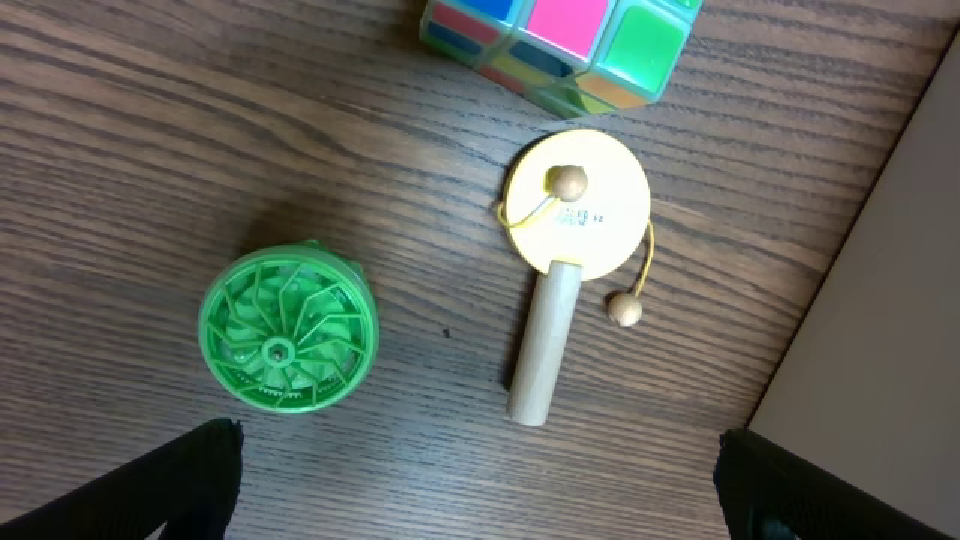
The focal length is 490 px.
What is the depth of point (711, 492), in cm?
21.2
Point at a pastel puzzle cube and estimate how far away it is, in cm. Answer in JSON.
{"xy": [581, 53], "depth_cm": 10.4}
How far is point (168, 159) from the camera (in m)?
0.148
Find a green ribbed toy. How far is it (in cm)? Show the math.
Pixel: (288, 329)
Opposite edges: (203, 351), (375, 308)
Size in the image = √((375 − 203)² + (351 − 308)²) = 177 px
Real size ≈ 5.0 cm
Depth = focal length × real size ÷ size in the image = 490 × 5.0 ÷ 177 = 13.8 cm
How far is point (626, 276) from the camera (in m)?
0.181
